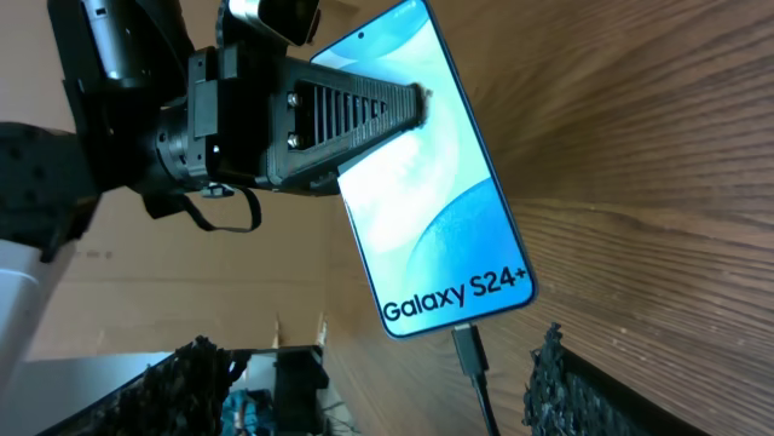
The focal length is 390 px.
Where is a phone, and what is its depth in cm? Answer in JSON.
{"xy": [433, 228], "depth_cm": 17.8}
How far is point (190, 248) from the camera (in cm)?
78.7
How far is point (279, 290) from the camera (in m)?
0.864
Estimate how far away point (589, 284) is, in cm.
29.1
